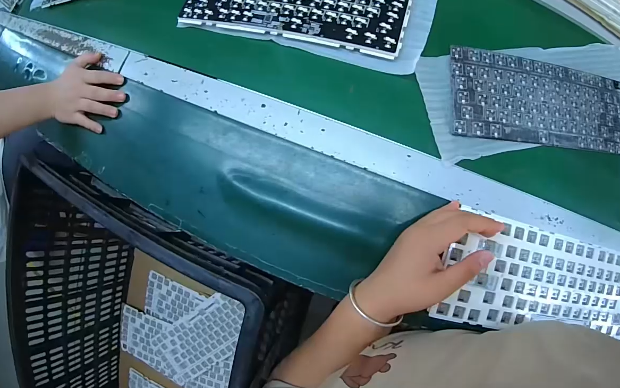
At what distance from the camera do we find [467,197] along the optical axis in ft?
1.106

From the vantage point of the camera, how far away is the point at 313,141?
0.366 meters

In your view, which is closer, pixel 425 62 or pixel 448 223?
pixel 448 223

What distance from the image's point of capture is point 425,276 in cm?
26.8

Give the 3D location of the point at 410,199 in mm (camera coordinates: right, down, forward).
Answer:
(111, 6, 348)

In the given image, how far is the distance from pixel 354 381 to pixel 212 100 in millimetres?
347

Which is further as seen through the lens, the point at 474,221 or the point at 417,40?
the point at 417,40

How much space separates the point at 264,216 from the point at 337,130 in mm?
129

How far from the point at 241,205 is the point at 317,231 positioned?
0.094 meters

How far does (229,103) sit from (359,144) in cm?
16.7

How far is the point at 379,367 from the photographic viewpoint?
0.258 meters

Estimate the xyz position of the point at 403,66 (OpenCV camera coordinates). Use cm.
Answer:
(10.6, -14.8, 34.8)

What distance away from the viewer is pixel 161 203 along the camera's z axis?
394mm

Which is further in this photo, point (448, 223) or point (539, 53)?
point (539, 53)

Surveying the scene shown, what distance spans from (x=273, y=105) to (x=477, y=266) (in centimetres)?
28.1

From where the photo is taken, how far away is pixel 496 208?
32.9cm

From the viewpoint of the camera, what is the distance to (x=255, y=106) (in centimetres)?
37.8

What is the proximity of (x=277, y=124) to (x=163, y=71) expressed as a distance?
0.634 feet

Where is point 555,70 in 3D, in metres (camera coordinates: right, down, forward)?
(0.327, -0.164, 0.324)

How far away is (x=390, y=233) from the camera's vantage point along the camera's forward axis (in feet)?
1.160

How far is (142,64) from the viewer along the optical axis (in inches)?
16.13
